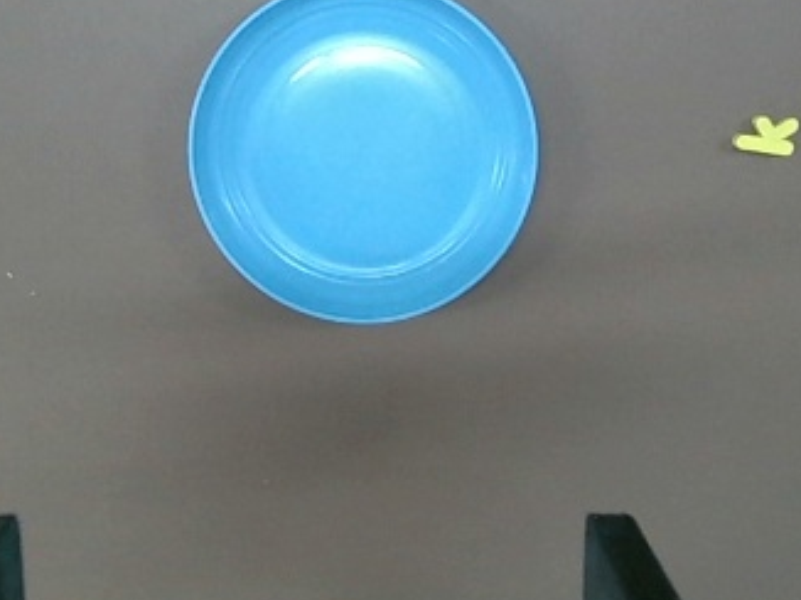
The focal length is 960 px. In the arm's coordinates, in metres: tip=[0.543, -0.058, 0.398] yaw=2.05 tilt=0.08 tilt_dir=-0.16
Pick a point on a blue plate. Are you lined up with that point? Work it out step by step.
Blue plate: pixel (364, 148)
Where the gripper would land: (381, 178)
Offset right in the picture ≈ -0.009 m
Offset up in the picture ≈ 0.017 m
Picture right, in the arm's axes = (cos(yaw), sin(yaw)) = (cos(2.05), sin(2.05)) = (-0.461, 0.887)
Picture up, in the arm's axes = (-sin(yaw), cos(yaw)) = (-0.887, -0.461)
Move = offset right × picture right + offset up × picture up = -0.009 × (-0.461, 0.887) + 0.017 × (-0.887, -0.461) = (-0.011, -0.016) m
New position = tip + move = (0.543, -0.058) + (-0.011, -0.016) = (0.532, -0.074) m
Length of the move = √((-0.011)² + (-0.016)²) = 0.019 m
Lined up (within 0.02 m)? 0.019 < 0.02, so yes
